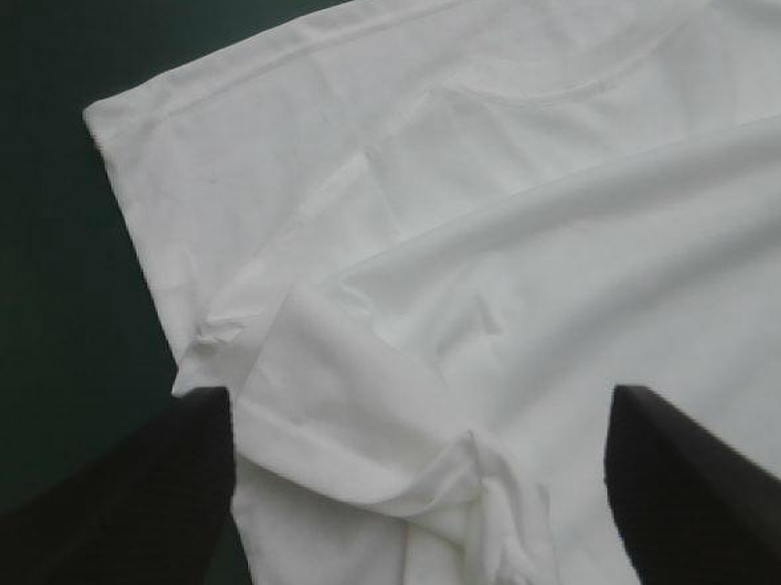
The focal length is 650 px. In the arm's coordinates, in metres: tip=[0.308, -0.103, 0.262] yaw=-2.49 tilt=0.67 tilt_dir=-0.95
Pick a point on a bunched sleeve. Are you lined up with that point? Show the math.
Bunched sleeve: pixel (451, 483)
Going straight down, the gripper lands at: (417, 453)
Offset right in the picture ≈ 0.015 m
Offset up in the picture ≈ -0.013 m
Picture right, in the arm's axes = (cos(yaw), sin(yaw)) = (cos(-2.49), sin(-2.49)) = (-0.795, -0.606)
Picture up, in the arm's axes = (-sin(yaw), cos(yaw)) = (0.606, -0.795)
Move = offset right * picture right + offset up * picture up = 0.015 * (-0.795, -0.606) + (-0.013) * (0.606, -0.795) = (-0.020, 0.001) m
Target = tip + move = (0.308, -0.103) + (-0.020, 0.001) = (0.288, -0.102) m
Distance to move = sqrt((-0.020)^2 + 0.001^2) = 0.02002 m
Lined up (within 0.02 m)? 0.02002 >= 0.02, so no
